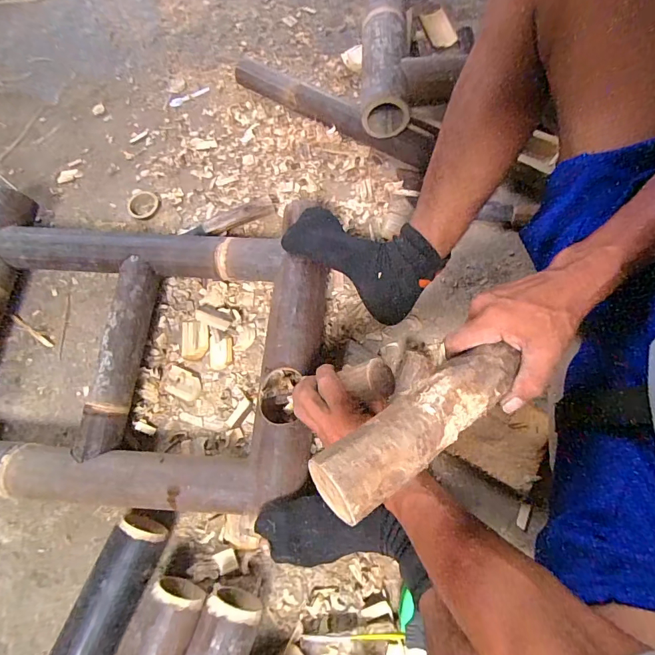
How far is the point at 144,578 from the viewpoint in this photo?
0.501 m

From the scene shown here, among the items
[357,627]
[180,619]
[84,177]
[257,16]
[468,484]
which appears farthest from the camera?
[257,16]

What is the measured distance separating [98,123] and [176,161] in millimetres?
192

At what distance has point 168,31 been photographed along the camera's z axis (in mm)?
864

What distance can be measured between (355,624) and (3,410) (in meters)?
0.591

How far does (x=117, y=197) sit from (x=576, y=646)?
852 millimetres

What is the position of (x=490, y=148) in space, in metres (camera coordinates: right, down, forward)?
(0.189, -0.208, 0.466)

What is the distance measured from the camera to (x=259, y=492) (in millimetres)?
500

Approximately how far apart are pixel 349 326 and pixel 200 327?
23.7 centimetres

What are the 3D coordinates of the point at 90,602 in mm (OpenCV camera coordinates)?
(-278, 321, 472)

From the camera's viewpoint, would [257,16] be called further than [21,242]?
Yes

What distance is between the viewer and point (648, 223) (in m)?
0.328

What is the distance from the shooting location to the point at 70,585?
53.6 centimetres

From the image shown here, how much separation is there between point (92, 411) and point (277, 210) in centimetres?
43.4

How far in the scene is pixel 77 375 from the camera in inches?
24.82

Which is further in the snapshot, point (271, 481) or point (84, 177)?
point (84, 177)

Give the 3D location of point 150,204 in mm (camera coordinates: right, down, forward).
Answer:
(-324, -224, 733)

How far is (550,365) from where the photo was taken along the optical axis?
0.336 meters

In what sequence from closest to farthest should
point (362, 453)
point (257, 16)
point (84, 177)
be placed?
point (362, 453), point (84, 177), point (257, 16)

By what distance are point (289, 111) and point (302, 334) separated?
48.5 cm

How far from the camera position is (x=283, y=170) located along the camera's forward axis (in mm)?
755

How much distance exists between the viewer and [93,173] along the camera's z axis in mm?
763

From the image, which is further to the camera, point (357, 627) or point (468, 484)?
point (468, 484)
